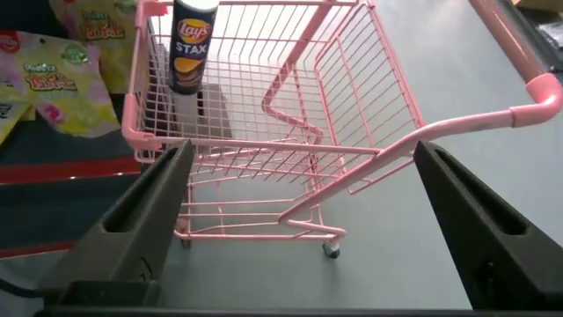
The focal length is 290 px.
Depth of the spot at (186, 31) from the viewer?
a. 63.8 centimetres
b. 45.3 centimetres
b
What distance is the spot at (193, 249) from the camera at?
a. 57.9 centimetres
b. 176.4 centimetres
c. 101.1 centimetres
c
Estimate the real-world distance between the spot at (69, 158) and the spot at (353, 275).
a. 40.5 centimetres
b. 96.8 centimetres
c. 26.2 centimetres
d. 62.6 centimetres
b
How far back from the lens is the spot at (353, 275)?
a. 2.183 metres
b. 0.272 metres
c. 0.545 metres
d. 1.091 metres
d
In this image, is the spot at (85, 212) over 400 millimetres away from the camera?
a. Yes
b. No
a
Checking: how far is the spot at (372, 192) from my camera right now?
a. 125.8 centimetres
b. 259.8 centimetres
a
